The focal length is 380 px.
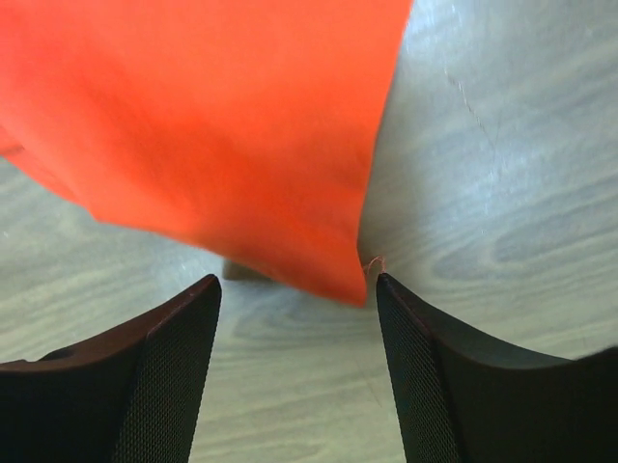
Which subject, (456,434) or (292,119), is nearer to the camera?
(456,434)

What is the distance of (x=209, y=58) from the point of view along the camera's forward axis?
0.127 metres

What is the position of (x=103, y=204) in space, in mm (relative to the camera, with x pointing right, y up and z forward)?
(-80, 11, 145)

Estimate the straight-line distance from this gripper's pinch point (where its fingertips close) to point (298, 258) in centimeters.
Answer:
1.1

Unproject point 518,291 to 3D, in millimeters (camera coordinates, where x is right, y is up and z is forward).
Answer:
(81, -23, 147)

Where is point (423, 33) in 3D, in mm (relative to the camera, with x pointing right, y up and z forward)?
(35, 63, 119)

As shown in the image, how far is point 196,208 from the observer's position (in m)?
0.137

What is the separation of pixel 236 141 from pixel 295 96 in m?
0.026

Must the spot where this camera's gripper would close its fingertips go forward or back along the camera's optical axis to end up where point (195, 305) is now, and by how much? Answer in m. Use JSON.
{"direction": "back", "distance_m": 0.031}

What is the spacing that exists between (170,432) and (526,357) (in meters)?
0.086

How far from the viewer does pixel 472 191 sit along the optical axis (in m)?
0.135

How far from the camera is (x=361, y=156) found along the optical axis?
0.134 meters

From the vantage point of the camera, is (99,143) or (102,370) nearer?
(102,370)

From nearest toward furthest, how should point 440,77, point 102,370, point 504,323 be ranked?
point 102,370, point 440,77, point 504,323

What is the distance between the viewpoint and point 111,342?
0.083 meters

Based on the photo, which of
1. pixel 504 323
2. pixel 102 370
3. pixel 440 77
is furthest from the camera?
pixel 504 323

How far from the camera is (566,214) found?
135 millimetres

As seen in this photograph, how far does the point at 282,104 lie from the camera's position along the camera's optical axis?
13.0 centimetres

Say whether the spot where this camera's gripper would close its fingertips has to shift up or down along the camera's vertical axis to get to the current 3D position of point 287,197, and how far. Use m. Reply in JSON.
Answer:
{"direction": "up", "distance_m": 0.033}

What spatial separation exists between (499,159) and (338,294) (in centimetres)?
7.8

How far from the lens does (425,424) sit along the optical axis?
8.8 cm

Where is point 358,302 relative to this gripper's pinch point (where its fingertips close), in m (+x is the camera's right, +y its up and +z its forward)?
(0.025, -0.008, 0.006)

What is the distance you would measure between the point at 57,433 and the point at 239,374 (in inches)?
4.81

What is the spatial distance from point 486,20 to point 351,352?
133mm

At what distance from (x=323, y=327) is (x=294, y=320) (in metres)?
0.013

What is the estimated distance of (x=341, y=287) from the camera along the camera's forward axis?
0.152 meters

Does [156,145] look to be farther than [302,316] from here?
No
